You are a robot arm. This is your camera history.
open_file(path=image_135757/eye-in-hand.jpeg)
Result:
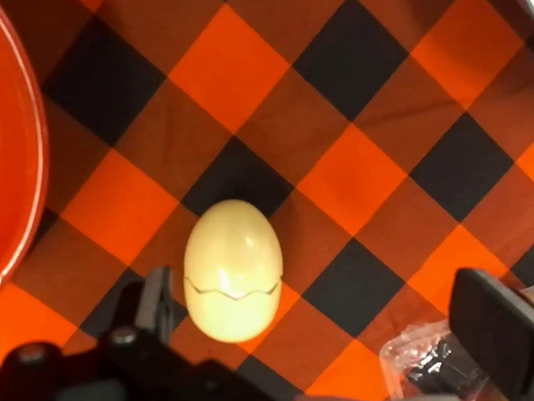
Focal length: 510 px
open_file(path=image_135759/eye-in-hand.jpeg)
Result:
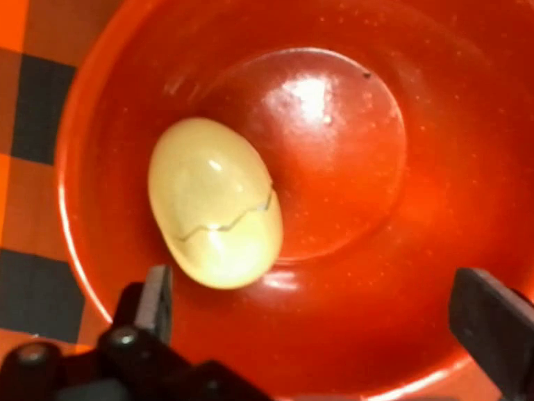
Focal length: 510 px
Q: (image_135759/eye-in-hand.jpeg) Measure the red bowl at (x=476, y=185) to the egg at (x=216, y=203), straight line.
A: Around 99 millimetres.
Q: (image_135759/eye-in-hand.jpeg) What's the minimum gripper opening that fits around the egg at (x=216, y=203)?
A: 43 millimetres
